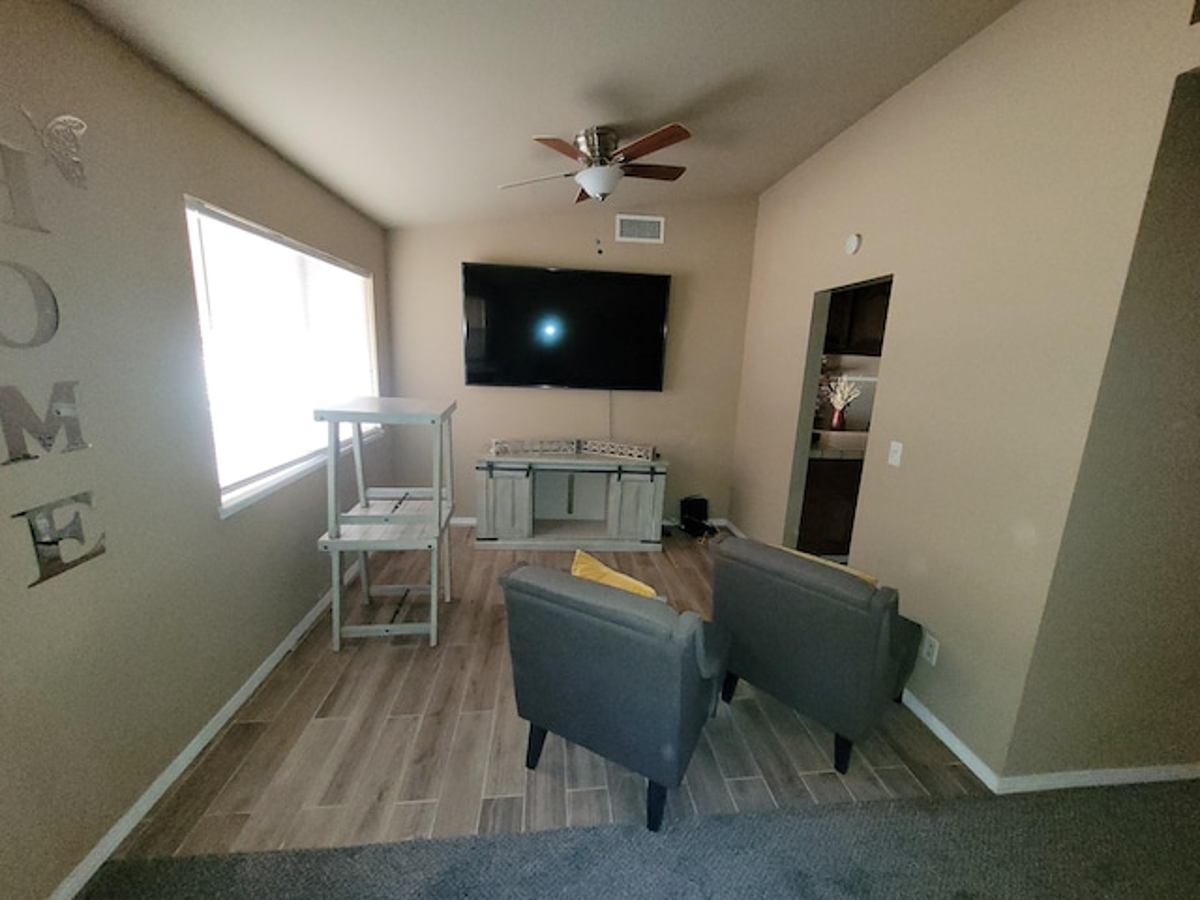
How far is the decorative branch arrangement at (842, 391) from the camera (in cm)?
353.0
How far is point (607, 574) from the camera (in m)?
1.666
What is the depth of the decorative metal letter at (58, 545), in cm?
121.0
